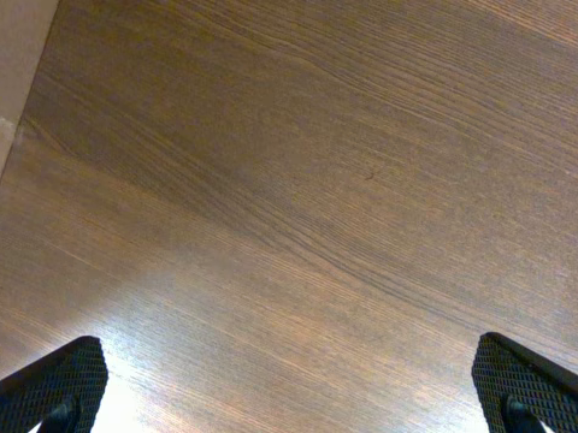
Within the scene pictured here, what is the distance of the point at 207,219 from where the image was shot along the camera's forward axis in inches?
15.40

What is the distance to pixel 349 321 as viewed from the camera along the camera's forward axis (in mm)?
380

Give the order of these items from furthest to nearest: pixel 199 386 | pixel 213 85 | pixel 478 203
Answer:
pixel 199 386 → pixel 213 85 → pixel 478 203

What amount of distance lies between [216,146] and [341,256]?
163 mm

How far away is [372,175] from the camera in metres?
0.367

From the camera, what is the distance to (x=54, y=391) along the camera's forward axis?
0.076 m

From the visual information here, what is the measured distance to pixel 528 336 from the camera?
14.12 inches

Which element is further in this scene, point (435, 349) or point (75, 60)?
point (75, 60)

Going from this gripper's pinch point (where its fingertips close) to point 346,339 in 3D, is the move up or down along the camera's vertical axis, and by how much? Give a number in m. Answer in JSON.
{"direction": "down", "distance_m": 0.087}

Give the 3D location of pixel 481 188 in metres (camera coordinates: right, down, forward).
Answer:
(0.176, -0.026, 0.355)

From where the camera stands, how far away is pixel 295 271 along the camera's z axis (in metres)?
0.383

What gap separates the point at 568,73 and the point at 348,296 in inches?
11.03

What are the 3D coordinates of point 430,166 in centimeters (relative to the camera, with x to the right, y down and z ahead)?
(13.1, -4.6, 36.0)

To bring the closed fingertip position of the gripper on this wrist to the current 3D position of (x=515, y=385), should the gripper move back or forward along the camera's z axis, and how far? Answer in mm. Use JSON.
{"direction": "back", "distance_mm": 17}

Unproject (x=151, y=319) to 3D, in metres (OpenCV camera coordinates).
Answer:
(-0.143, 0.107, 0.407)

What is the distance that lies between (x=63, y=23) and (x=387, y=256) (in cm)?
40.1

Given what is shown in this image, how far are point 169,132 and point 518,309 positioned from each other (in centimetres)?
37.5

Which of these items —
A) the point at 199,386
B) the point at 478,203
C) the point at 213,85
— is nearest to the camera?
the point at 478,203

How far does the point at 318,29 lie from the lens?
364 mm

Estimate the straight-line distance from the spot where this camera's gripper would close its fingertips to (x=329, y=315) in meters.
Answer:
0.296

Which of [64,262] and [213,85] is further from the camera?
[64,262]

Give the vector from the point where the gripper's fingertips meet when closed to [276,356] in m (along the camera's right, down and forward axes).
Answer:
(-0.013, 0.107, 0.297)

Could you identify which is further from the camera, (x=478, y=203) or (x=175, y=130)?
(x=175, y=130)

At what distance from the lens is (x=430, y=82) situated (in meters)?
0.354

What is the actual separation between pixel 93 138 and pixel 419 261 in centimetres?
34.8

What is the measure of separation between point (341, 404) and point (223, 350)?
130mm

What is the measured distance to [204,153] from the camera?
15.23 inches
